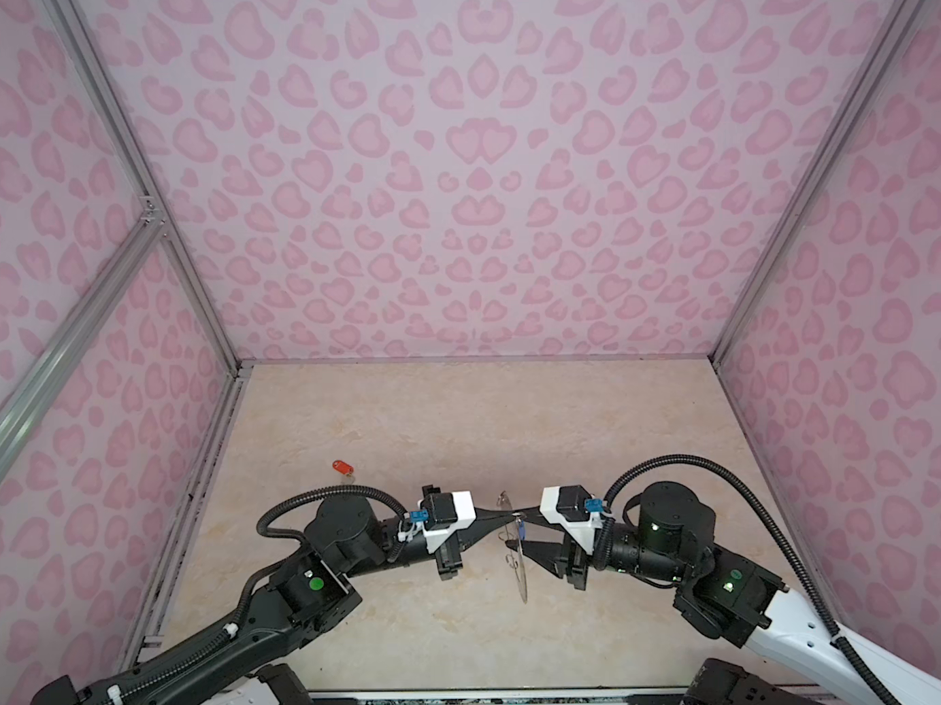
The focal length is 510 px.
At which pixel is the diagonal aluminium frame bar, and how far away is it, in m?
(147, 228), 0.900 m
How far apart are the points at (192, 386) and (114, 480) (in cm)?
29.7
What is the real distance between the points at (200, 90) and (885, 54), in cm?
104.3
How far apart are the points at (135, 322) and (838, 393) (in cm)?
126.7
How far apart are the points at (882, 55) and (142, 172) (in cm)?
118.0
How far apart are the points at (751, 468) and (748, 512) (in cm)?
61.4
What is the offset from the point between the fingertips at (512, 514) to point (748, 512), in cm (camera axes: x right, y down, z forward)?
23.1, -2.1, -8.3
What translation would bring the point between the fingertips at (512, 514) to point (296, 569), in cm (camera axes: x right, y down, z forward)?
-24.4, 5.0, -4.3
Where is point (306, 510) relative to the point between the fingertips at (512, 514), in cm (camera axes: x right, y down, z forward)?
-20.3, -3.7, -14.9
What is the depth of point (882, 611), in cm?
82.2
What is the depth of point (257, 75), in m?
0.803
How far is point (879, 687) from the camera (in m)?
0.432
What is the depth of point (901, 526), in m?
0.787
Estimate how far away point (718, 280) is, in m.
1.097
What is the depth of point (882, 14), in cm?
74.2
